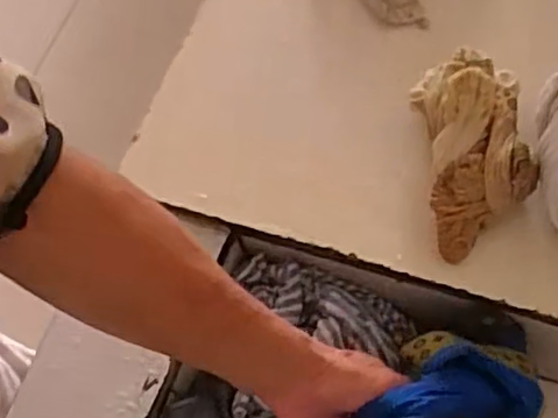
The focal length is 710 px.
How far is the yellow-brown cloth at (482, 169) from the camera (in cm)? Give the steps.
Edge pixels: (430, 68), (465, 258)
True size ≈ 13.9 cm
Size in the image = sqrt((465 - 430)^2 + (258 - 68)^2) = 193 px
Depth = focal length * true size / size in the image = 710 * 13.9 / 193 = 51.1 cm
